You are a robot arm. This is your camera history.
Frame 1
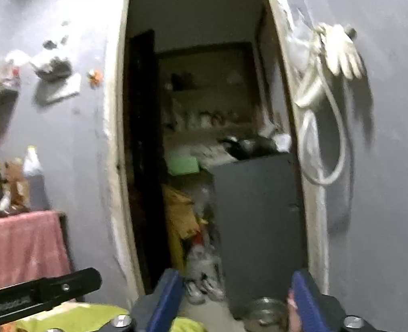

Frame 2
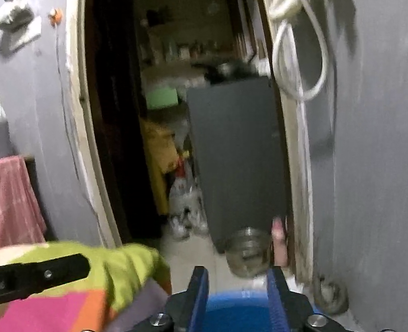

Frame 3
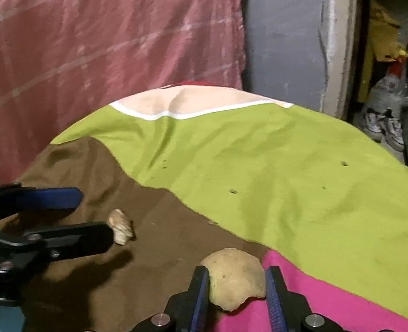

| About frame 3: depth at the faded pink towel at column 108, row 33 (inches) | 12 |
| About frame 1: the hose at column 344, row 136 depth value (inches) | 28 |
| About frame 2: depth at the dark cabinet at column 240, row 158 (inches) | 45 |
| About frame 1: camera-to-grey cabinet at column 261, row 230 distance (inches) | 46 |
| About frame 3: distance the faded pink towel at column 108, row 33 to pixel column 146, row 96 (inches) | 5 |
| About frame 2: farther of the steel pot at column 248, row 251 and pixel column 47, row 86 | steel pot at column 248, row 251 |
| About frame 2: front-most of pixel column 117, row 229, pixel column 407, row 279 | pixel column 407, row 279 |
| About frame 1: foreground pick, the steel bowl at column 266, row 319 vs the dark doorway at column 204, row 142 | steel bowl |
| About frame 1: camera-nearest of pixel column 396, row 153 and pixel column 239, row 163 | pixel column 396, row 153 |
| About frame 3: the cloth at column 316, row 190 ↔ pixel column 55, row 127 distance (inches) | 13 |
